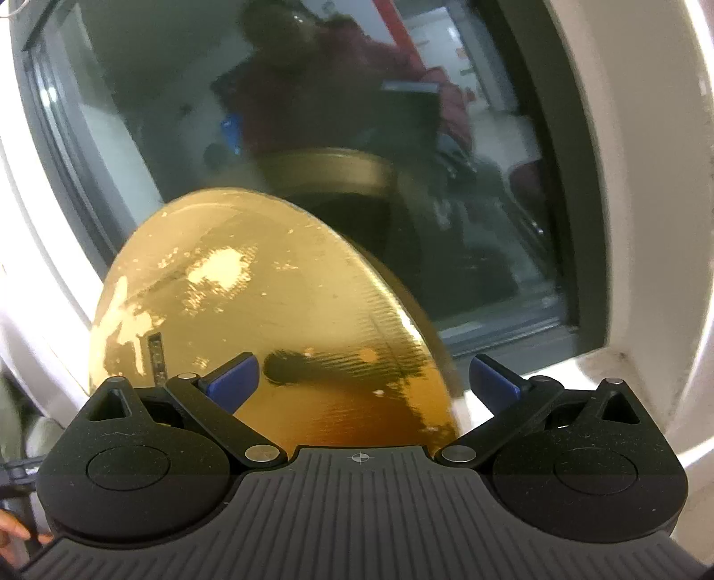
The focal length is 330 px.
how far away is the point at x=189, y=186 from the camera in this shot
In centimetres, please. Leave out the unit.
23.8
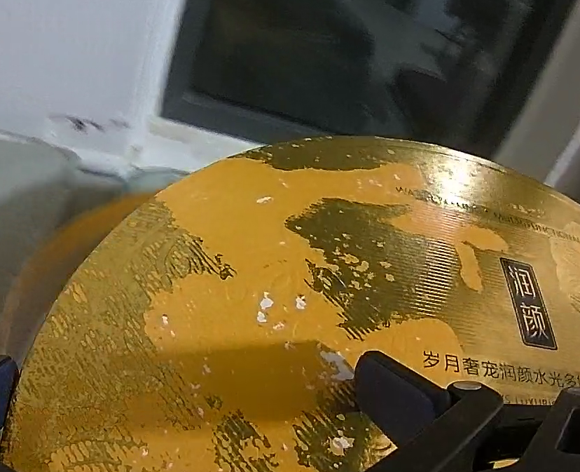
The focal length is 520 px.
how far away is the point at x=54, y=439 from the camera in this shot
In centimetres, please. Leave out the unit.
11.3
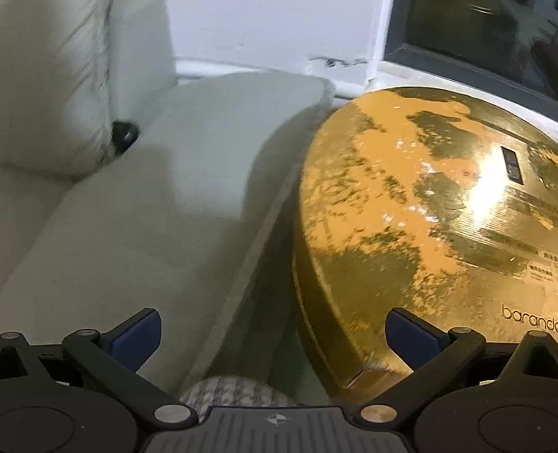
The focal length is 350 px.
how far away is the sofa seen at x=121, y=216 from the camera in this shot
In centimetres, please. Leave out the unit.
32.8
